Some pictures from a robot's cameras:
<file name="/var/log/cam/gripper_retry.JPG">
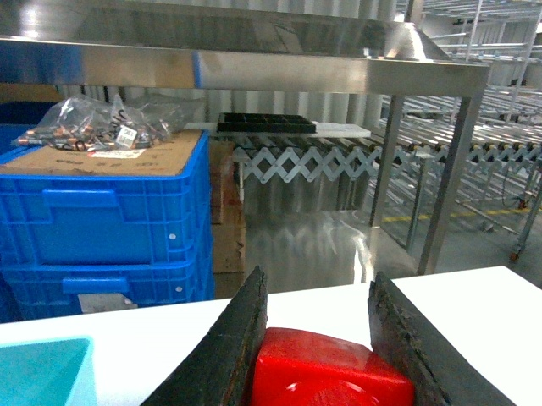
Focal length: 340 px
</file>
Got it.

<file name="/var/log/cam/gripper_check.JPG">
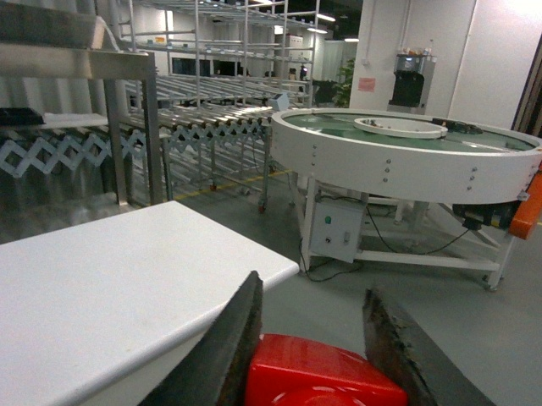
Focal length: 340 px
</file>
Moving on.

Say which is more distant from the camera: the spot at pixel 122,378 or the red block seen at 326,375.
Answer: the spot at pixel 122,378
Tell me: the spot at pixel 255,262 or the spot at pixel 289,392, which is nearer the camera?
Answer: the spot at pixel 289,392
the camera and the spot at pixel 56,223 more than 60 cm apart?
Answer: yep
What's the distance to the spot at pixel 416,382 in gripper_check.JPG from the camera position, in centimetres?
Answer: ~6.3 cm
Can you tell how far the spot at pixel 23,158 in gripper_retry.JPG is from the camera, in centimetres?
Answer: ~59.4 cm
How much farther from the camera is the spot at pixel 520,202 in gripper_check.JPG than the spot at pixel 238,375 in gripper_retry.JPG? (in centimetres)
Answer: 159.8 cm
